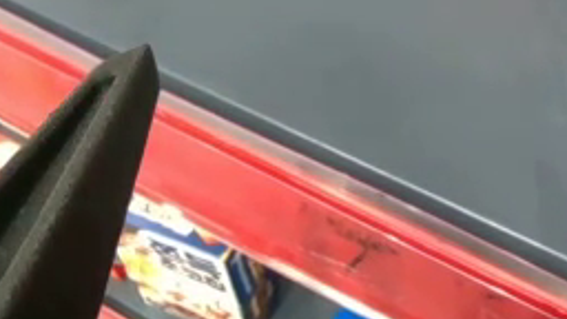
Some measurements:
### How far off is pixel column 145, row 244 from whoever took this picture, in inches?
21.3in.

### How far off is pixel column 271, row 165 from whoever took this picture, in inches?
9.6in.

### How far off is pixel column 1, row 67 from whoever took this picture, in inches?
11.9in.

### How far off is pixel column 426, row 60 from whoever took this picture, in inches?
10.3in.

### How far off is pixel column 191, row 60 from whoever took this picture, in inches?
10.5in.

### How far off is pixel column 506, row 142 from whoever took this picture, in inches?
9.4in.

